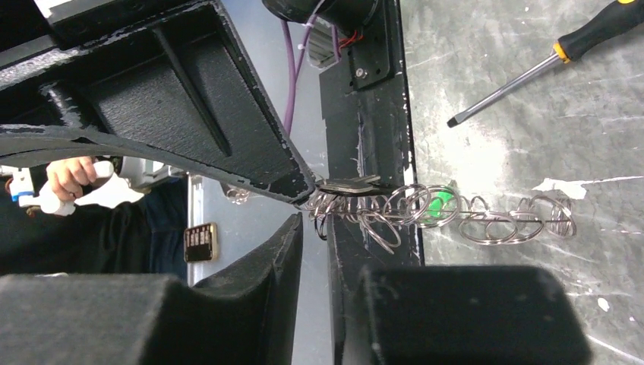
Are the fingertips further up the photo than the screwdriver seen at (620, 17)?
No.

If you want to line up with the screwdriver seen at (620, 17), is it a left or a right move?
Right for the screwdriver seen at (620, 17).

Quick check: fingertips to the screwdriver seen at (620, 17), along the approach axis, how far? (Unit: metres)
0.137 m or so.

